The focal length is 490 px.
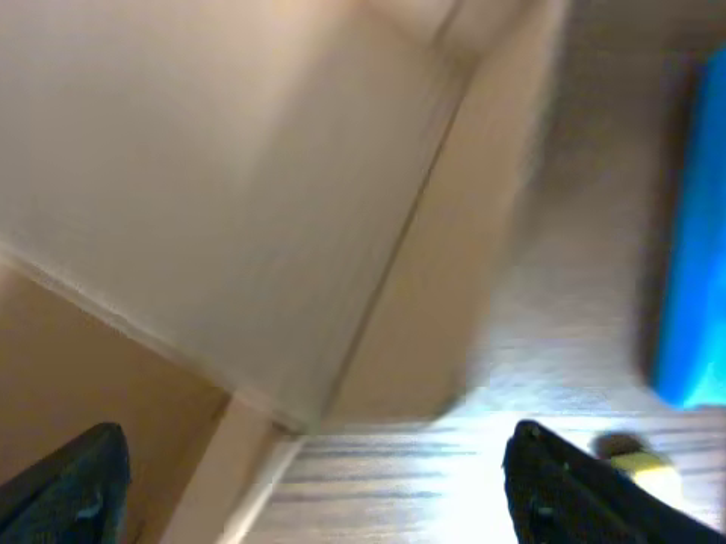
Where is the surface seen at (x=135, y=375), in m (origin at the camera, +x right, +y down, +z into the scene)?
(-0.091, 0.041, 0.188)

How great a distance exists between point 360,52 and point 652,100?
0.123m

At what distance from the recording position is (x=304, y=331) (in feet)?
0.634

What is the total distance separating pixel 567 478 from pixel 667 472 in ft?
0.580

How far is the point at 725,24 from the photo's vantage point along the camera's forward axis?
0.700 feet

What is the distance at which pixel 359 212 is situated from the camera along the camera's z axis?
19.5 cm

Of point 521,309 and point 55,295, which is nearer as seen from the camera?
point 55,295

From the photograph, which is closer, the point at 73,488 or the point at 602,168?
the point at 73,488

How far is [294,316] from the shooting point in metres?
0.192

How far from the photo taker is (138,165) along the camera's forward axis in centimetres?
17.1

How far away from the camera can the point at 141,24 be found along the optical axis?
174 mm

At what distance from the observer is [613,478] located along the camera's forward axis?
2.85 inches

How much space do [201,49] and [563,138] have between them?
5.80 inches

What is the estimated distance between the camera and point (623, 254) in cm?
21.7

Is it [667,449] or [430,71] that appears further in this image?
[667,449]

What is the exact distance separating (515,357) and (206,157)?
0.491ft

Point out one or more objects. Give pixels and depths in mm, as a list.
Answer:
- container (183, 197): 177 mm

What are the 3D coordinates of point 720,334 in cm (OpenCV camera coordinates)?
(14.0, 2.5, 20.3)
